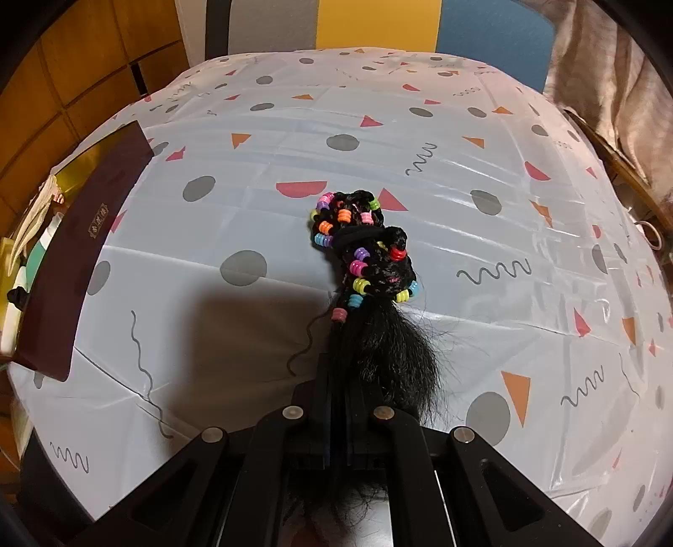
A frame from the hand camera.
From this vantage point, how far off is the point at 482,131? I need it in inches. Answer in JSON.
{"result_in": 9.4}
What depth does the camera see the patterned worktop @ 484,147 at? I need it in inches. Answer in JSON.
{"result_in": 8.7}
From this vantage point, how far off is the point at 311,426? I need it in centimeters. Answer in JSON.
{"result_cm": 7.2}
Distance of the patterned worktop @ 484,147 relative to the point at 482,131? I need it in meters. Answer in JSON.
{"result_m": 0.047}
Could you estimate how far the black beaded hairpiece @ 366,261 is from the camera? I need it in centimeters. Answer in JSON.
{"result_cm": 11.7}
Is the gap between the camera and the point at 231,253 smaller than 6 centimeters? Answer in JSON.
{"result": false}
